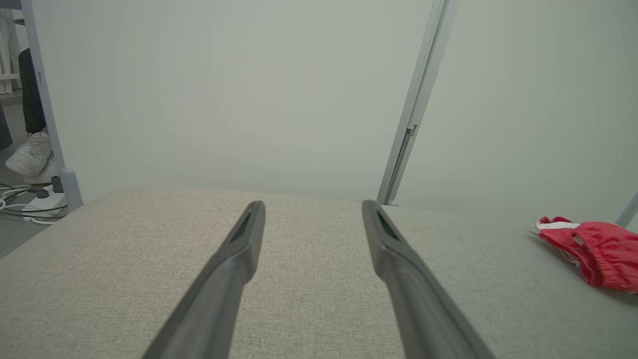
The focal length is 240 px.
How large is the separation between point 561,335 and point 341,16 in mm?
724

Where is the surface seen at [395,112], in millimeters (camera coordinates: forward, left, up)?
(720, -218, 225)

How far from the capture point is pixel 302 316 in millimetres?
233

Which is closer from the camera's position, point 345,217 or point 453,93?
point 345,217

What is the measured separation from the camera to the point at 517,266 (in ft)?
1.194

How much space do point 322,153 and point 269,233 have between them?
1.457ft

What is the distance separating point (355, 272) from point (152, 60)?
709mm

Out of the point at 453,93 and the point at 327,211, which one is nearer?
the point at 327,211

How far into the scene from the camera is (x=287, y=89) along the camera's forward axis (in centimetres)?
66.7

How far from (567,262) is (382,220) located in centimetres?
51.4

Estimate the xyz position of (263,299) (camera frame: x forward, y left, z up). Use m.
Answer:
(0.243, 0.057, -0.110)

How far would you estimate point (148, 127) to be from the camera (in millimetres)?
674

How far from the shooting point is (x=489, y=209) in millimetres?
894

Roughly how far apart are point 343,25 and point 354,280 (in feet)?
2.026

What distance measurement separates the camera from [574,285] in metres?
0.341

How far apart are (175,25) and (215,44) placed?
0.100 metres

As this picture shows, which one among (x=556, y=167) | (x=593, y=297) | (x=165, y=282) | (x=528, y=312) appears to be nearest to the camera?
(x=165, y=282)

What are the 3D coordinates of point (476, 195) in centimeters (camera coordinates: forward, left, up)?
(86.9, -55.5, -2.2)

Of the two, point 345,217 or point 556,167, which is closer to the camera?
point 345,217

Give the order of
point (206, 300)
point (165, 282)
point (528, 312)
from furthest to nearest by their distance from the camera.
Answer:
point (528, 312)
point (165, 282)
point (206, 300)

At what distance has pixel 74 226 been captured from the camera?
12.45 inches

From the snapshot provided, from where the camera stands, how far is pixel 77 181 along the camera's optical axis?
72.4cm

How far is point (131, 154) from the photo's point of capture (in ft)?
2.302
